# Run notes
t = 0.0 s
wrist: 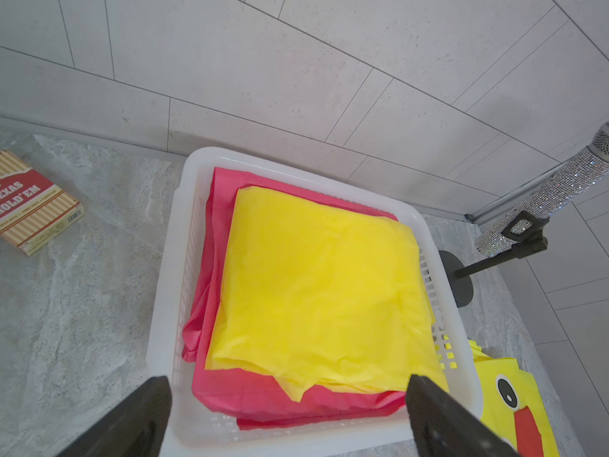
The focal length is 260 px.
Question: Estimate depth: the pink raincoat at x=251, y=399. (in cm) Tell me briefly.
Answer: 20.2 centimetres from the camera.

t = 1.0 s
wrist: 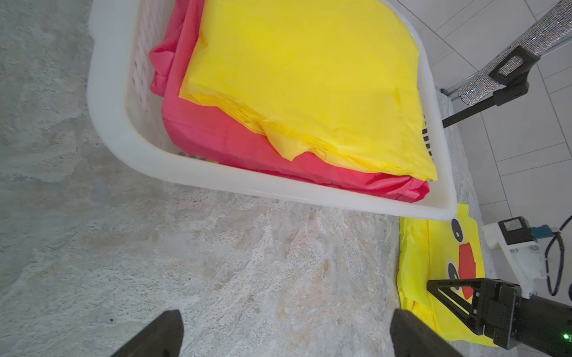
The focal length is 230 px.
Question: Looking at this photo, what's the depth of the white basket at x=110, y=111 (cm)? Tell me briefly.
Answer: I'd say 10.7 centimetres.

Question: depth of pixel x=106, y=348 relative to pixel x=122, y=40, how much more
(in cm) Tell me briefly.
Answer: Around 3.9 centimetres deeper.

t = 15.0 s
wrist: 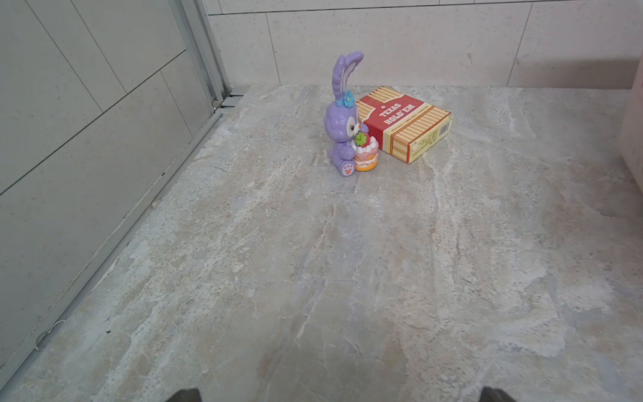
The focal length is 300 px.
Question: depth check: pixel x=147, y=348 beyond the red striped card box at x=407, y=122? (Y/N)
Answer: N

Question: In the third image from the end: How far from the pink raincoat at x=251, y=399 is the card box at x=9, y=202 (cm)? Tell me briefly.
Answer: I'd say 29.0 centimetres.

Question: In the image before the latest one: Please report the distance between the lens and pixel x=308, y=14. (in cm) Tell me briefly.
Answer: Depth: 19.1 centimetres.

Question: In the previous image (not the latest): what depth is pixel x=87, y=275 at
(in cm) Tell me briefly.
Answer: Pixel x=87, y=275 sits about 16.4 centimetres away.

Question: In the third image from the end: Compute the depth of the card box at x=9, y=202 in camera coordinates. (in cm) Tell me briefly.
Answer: Estimated at 23.4 centimetres.

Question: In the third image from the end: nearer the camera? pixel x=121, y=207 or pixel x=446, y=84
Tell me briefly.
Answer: That would be pixel x=121, y=207.

